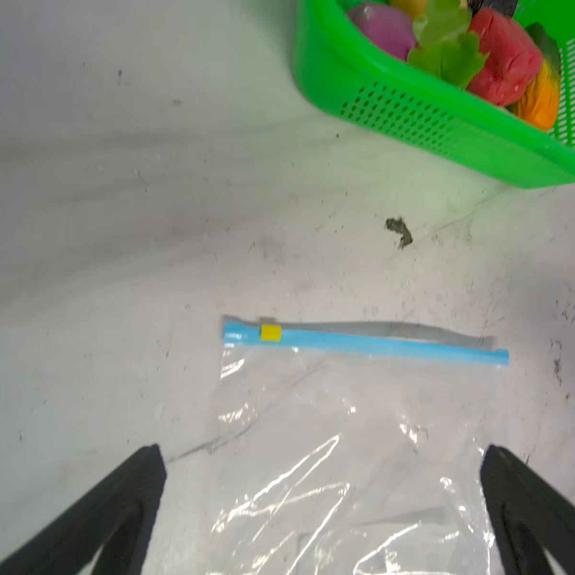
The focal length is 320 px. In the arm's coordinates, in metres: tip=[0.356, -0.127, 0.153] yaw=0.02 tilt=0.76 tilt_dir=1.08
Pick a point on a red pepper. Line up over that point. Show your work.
Red pepper: pixel (501, 82)
Spot straight below the gripper: (234, 401)
Offset right in the image: about 0.204 m
Offset up in the image: about 0.245 m
Image right, in the arm's axes = (cos(yaw), sin(yaw)) = (cos(0.02), sin(0.02)) = (1.000, 0.020)
Image up, in the arm's axes = (-sin(yaw), cos(yaw)) = (-0.020, 1.000)
Move = offset right * image right + offset up * image up = 0.204 * (1.000, 0.020) + 0.245 * (-0.020, 1.000) = (0.199, 0.249) m
Goal = tip + move = (0.356, -0.127) + (0.199, 0.249) = (0.555, 0.122) m
Distance to move = sqrt(0.199^2 + 0.249^2) = 0.319 m
Lined up before moving (within 0.02 m)? 0.319 >= 0.02, so no
